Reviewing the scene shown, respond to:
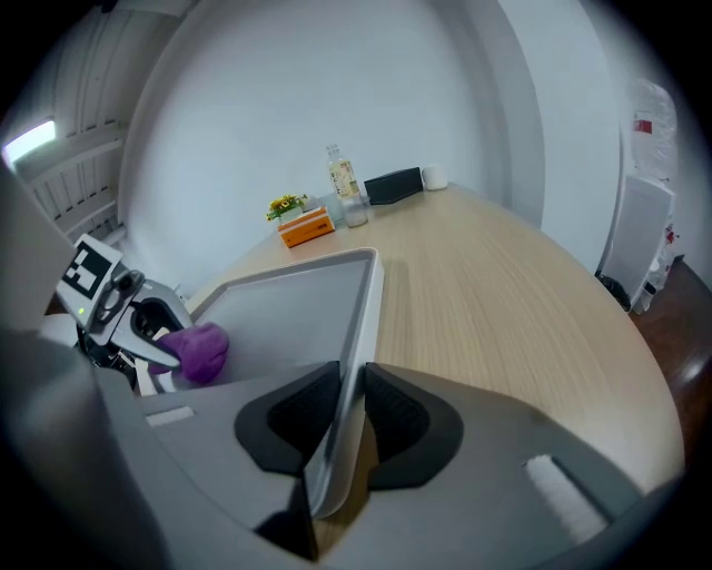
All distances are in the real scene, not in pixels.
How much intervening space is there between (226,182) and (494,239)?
4.497 feet

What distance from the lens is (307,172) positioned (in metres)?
0.767

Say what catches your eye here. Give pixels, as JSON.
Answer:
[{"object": "cloth", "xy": [200, 350]}]

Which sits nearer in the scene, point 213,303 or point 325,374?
point 325,374

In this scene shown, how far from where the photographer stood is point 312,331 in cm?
15.3

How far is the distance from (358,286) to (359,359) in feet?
0.292

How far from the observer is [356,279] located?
199 millimetres

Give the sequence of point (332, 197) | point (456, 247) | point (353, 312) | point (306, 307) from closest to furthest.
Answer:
point (353, 312), point (306, 307), point (456, 247), point (332, 197)

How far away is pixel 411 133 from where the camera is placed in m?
0.568

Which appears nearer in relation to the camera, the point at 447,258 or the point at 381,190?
the point at 447,258

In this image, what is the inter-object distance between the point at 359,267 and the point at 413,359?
136 mm

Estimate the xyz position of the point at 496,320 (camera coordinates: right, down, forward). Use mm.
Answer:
(116, 31, 113)

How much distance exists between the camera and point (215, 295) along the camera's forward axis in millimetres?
288

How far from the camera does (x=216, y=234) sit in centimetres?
111.1

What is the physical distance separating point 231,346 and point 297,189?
0.908 metres

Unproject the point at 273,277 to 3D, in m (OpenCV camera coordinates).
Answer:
(-0.149, -0.009, 0.285)

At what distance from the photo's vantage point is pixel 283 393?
6.3cm

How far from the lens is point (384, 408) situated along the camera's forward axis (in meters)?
0.078
